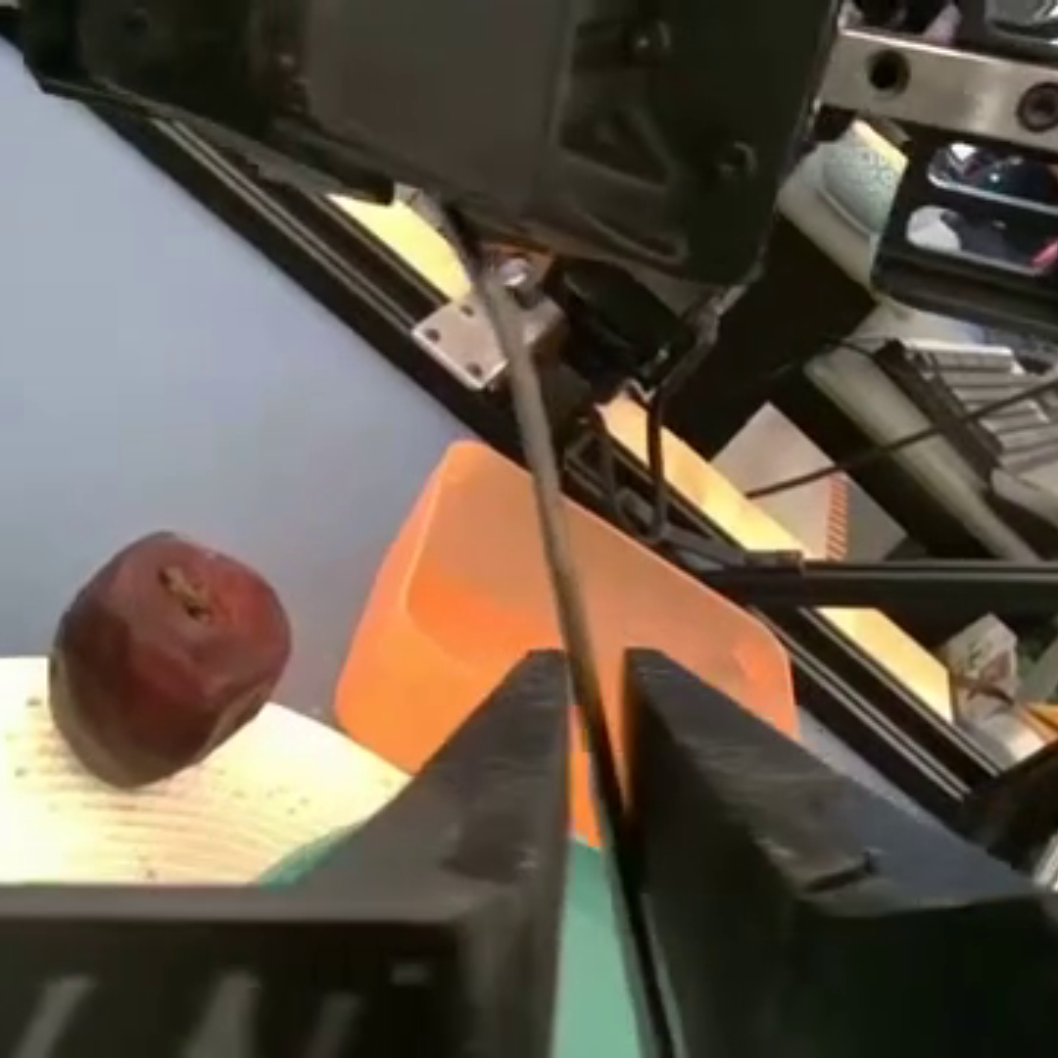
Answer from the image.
> Please work out how wide the small red fruit seen at (168, 653) is. (Unit: m)
Maybe 0.070 m.
> What distance is the small red fruit seen at (168, 653) from the camera at in m?
Approximately 0.247 m.
